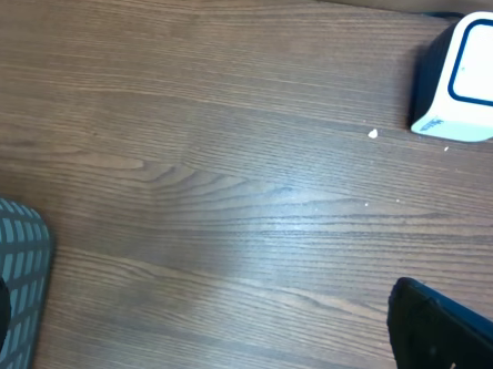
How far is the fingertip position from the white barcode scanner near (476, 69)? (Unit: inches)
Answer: 17.2 in
